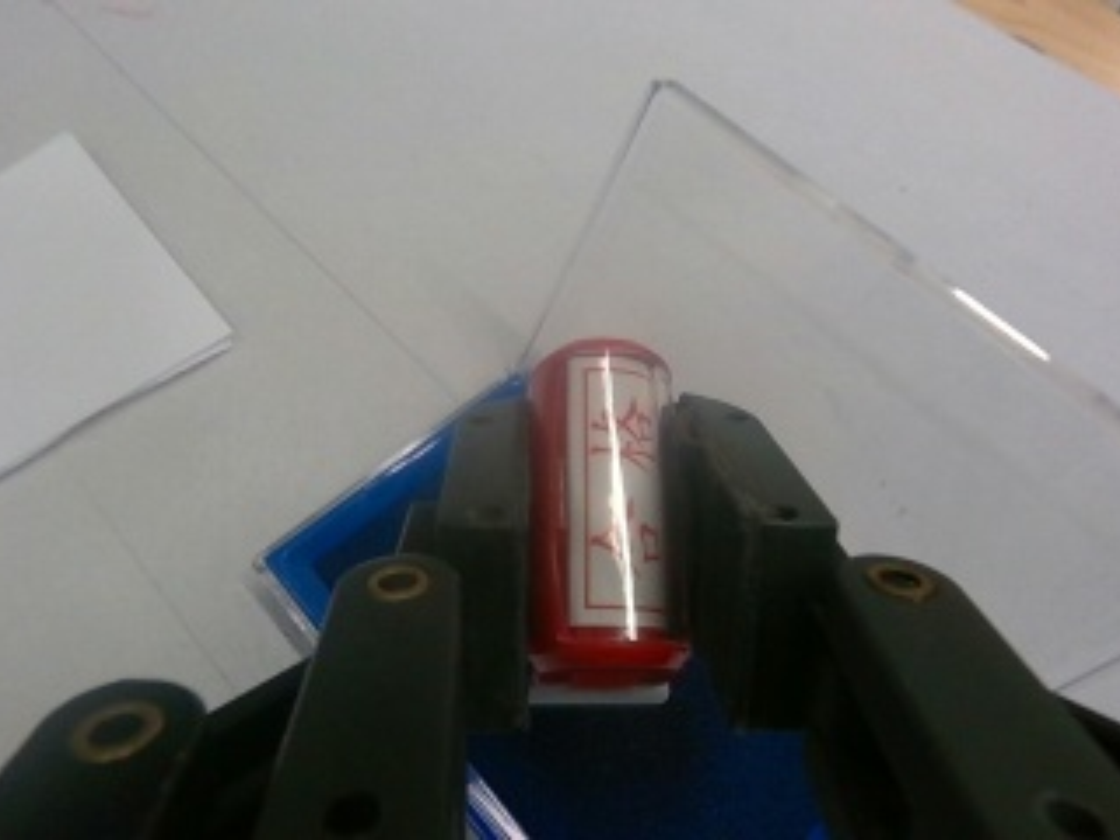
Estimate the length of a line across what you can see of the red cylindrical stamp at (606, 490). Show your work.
Physical size ≈ 4.5 cm
Opposite edges: (604, 340), (609, 687)
Apparent size = √((609 − 604)² + (687 − 340)²) = 347 px
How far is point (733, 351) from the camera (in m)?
0.231
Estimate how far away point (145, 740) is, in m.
0.057
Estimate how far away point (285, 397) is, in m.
0.216
